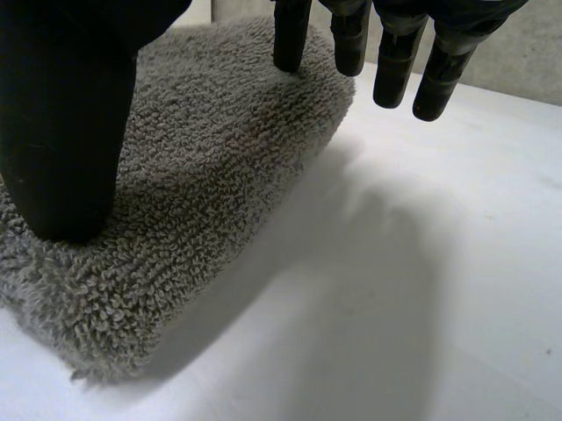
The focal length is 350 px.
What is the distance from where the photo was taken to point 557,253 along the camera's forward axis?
270 mm

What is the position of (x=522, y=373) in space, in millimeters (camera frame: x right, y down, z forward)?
(142, 97, 200)

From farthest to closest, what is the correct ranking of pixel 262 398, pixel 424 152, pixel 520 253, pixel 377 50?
pixel 377 50, pixel 424 152, pixel 520 253, pixel 262 398

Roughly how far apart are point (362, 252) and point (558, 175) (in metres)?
0.242

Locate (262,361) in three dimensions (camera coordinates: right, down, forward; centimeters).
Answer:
(-0.9, 9.1, 20.4)

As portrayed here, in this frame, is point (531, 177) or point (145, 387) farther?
point (531, 177)

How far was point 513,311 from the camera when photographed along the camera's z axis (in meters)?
0.230

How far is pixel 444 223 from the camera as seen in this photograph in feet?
0.966

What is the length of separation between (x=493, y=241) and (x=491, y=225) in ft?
0.066

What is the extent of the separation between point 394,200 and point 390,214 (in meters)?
0.021

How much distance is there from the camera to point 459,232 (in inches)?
11.27

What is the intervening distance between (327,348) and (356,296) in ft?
0.147

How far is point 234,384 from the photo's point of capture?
19.4 cm

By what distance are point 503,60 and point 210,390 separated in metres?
0.597

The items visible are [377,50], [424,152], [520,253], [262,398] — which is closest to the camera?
[262,398]

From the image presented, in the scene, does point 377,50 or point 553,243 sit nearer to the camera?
point 553,243

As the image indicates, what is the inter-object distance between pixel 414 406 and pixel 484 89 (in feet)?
1.758

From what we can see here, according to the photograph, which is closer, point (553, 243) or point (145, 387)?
point (145, 387)

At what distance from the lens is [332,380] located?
0.197m

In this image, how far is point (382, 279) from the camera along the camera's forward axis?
25.0 cm

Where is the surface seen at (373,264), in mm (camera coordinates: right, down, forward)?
(72, 43, 260)

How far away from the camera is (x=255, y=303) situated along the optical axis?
234 mm

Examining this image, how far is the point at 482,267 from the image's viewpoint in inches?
10.15
